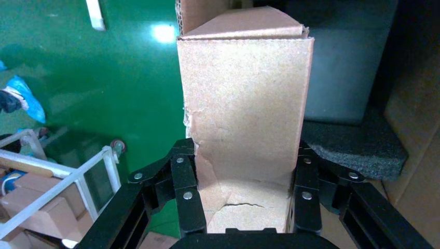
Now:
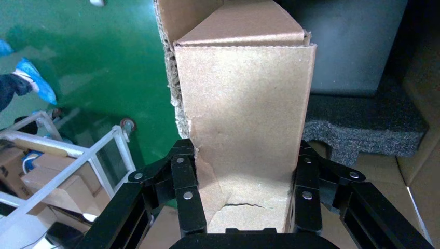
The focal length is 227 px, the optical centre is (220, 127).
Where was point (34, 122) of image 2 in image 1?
[18, 140]
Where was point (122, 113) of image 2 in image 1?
[113, 134]
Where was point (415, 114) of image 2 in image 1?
[396, 142]
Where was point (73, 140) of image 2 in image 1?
[58, 160]
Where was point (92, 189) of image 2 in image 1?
[75, 212]
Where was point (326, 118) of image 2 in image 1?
[319, 143]
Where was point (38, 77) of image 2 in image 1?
[29, 95]
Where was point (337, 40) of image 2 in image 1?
[327, 74]
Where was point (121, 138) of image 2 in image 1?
[110, 159]
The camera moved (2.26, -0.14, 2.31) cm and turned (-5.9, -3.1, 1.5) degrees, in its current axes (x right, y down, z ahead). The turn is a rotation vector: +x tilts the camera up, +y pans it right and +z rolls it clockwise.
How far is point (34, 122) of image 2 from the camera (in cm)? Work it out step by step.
In image 1: (18, 140)
Lens distortion: small
Without the rotation = (18, 140) rotated by (5.9, 3.1, -1.5) degrees = (39, 121)
Disparity in x = 39 - 34 = 5 px, too small to triangulate
Depth: about 162.5 cm
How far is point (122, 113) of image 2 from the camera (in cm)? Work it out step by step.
In image 1: (113, 134)
Lens distortion: small
Without the rotation = (113, 134) rotated by (5.9, 3.1, -1.5) degrees = (127, 113)
Disparity in x = 127 - 122 = 5 px, too small to triangulate
Depth: about 154.1 cm
